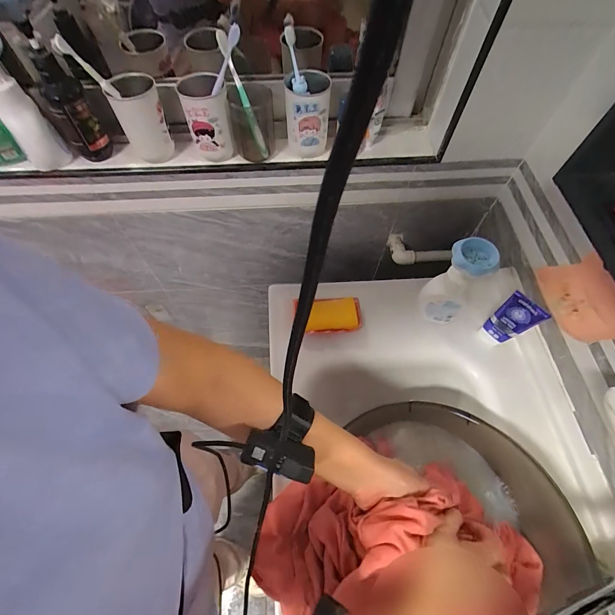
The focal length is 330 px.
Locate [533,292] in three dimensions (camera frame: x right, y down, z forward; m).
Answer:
(0.423, -0.028, 0.614)

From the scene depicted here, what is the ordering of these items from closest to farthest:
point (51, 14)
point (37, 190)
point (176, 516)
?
point (176, 516)
point (51, 14)
point (37, 190)

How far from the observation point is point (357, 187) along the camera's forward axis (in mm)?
675

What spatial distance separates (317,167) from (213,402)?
0.50 metres

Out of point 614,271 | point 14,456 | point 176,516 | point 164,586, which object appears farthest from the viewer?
point 614,271

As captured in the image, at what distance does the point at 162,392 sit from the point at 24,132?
0.56 metres

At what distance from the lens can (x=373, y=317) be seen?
648mm

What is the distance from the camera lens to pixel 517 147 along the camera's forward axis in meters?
0.62

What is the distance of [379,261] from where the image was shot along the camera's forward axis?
0.89m

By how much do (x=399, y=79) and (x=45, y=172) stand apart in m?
0.67

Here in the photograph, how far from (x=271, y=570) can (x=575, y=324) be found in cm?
53.1

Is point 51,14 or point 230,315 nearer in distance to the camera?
point 51,14

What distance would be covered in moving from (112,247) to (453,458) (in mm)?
850

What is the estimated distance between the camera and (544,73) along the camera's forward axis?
506mm

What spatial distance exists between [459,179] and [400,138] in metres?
0.15

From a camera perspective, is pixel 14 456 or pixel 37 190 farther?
pixel 37 190

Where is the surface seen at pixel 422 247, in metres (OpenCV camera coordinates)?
(0.297, -0.154, 0.850)

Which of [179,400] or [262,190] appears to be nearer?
[179,400]

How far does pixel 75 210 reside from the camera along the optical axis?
2.239ft

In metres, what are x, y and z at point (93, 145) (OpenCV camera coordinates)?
(-0.376, -0.285, 0.576)

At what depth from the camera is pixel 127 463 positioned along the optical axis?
0.25m

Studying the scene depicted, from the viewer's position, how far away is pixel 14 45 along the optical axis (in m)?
0.54

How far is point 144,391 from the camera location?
0.850 feet
